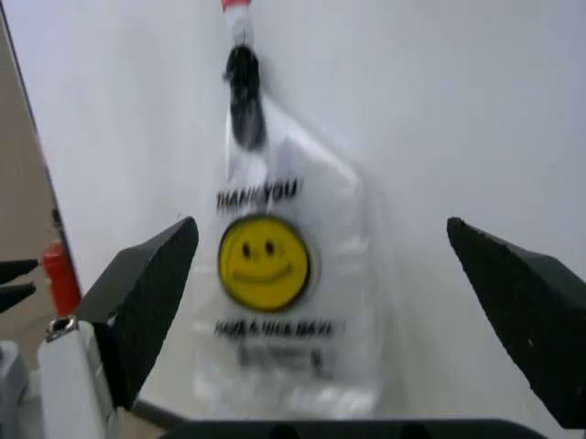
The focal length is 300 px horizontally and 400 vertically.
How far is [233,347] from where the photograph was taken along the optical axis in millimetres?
496

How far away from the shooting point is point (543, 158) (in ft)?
0.995

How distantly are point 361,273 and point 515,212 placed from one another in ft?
0.592

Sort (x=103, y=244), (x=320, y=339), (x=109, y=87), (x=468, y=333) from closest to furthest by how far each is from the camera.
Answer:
(x=468, y=333)
(x=320, y=339)
(x=109, y=87)
(x=103, y=244)

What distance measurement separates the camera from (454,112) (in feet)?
1.096

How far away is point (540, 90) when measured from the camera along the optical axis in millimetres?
294

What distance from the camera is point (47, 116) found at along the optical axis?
791mm

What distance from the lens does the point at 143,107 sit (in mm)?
596

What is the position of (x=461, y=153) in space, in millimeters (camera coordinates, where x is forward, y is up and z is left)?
(338, 60, -196)

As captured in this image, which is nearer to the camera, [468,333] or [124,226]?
[468,333]

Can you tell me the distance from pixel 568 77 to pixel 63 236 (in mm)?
1148

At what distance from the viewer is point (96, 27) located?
617 mm

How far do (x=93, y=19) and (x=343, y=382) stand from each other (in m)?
0.719

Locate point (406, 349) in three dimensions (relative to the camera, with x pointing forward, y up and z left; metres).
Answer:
(0.416, -0.135, -0.163)

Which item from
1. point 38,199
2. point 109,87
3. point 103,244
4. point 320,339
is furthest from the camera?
point 38,199

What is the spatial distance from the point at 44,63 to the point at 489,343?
1.036 meters

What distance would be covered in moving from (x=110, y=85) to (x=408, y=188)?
62.9cm

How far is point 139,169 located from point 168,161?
0.321 ft

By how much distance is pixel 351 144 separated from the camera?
1.309 feet

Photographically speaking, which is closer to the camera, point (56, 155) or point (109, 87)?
point (109, 87)

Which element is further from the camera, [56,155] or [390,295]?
[56,155]

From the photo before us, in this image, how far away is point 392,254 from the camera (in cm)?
40.0

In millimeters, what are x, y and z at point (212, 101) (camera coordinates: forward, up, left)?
(505, 155, 133)
